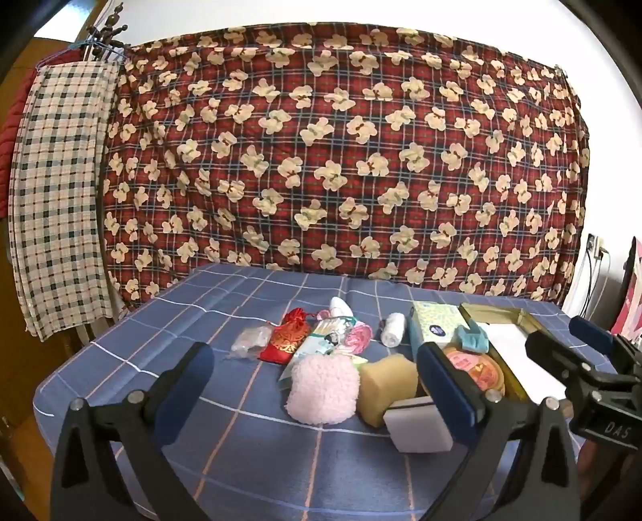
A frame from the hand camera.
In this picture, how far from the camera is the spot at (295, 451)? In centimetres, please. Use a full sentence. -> The estimated depth of the spot at (295, 451) from the camera is 18.6 cm.
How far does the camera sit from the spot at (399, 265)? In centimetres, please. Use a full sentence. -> The spot at (399, 265) lies at roughly 61.1 cm from the camera.
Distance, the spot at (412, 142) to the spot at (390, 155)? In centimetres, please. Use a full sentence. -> The spot at (412, 142) and the spot at (390, 155) sit about 6.6 cm from each other.
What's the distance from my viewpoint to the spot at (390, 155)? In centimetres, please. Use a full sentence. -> In this image, the depth of the spot at (390, 155) is roughly 50.6 cm.
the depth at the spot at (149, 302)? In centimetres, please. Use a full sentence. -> The distance between the camera and the spot at (149, 302) comes out to 40.8 cm.
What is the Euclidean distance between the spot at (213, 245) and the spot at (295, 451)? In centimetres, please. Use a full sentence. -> From the spot at (213, 245) to the spot at (295, 451) it is 61.0 cm.
